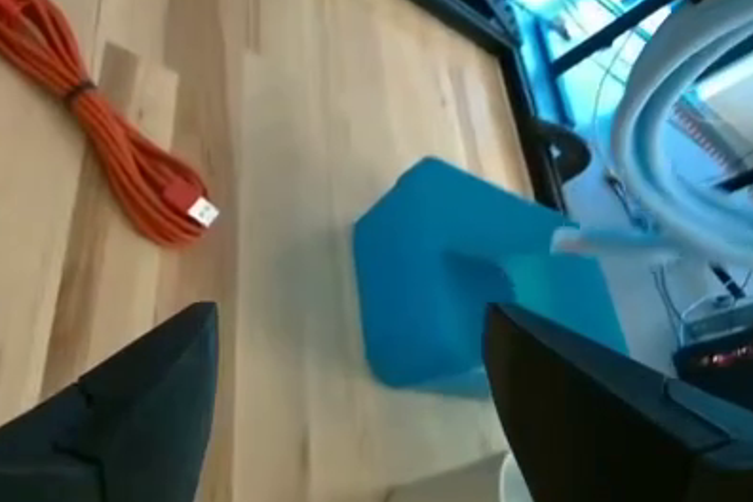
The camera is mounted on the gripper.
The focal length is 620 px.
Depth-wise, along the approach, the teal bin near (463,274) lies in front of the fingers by 30.2 cm.
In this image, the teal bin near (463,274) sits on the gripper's right.
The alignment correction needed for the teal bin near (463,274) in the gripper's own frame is 10.2 cm right and 13.5 cm down.
